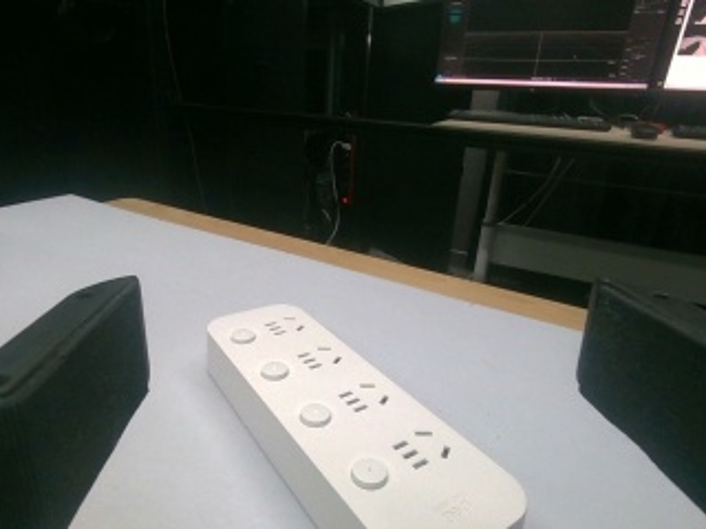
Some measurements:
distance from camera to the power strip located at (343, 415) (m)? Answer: 0.23
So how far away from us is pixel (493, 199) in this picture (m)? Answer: 1.74
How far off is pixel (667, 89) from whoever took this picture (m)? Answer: 1.46
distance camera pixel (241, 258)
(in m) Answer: 0.50
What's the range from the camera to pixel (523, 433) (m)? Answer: 0.28
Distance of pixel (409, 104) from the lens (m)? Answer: 2.16
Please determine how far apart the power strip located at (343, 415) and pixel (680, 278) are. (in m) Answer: 1.72
